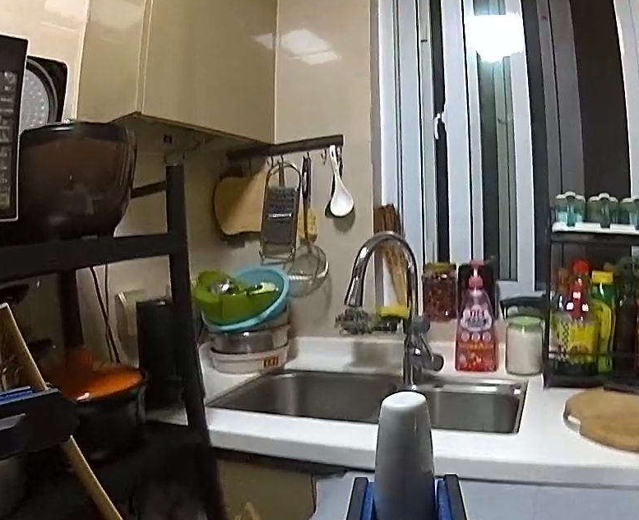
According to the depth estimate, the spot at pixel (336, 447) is 0.819 m from the camera.
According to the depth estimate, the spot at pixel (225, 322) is 1.317 m from the camera.
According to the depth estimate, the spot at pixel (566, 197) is 1.057 m from the camera.
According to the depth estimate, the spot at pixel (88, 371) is 0.815 m from the camera.
